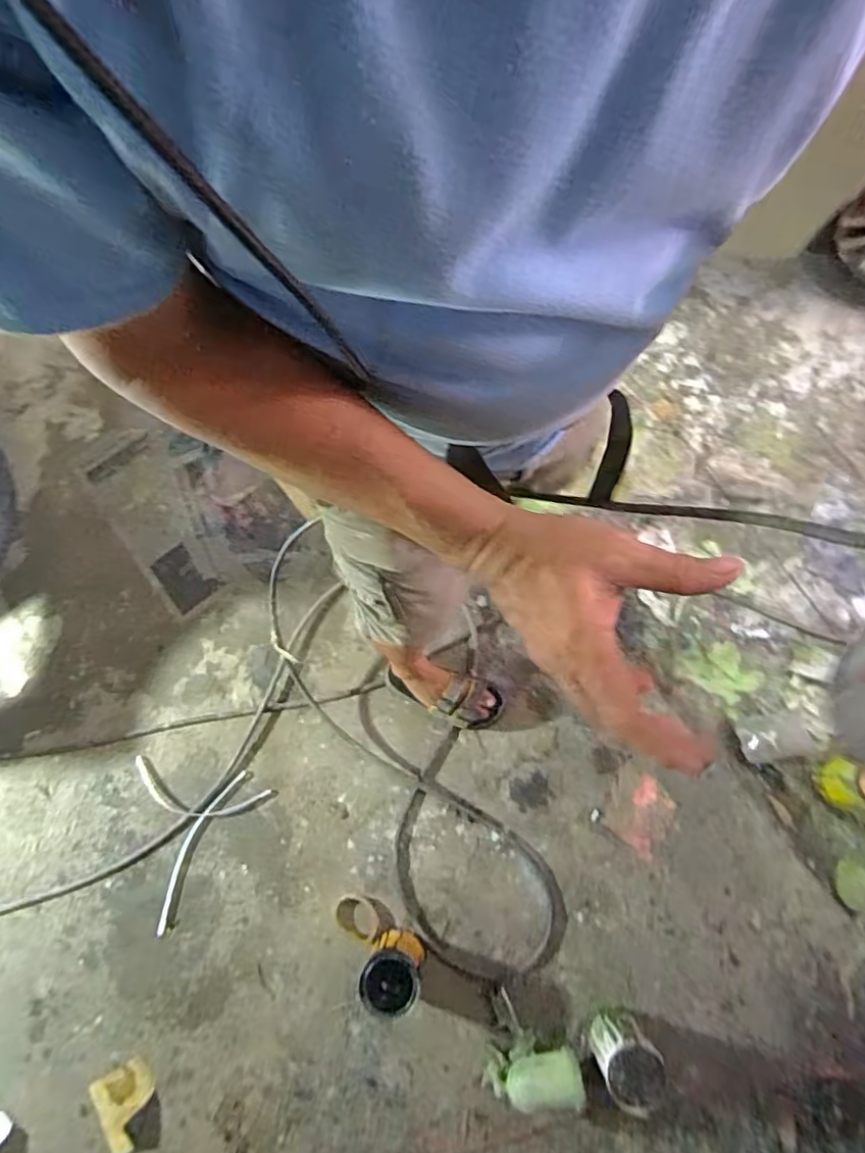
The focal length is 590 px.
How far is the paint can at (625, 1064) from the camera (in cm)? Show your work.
Endpoints: (601, 1010), (649, 1116)
Real span ≈ 20.8 cm
Apparent span = √((649 - 601)² + (1116 - 1010)²) = 116 px
Depth = focal length · real span / apparent span = 590 · 20.8 / 116 = 105.8 cm
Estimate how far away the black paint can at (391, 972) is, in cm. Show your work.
Endpoints: (393, 927), (393, 1018)
Real span ≈ 16.9 cm
Apparent span = 1018 - 927 = 91 px
Depth = focal length · real span / apparent span = 590 · 16.9 / 91 = 109.6 cm
